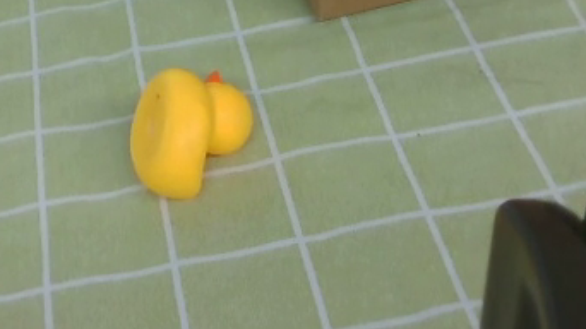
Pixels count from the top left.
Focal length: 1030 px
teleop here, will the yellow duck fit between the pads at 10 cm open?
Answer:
yes
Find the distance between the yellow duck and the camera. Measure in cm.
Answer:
approximately 39.9 cm
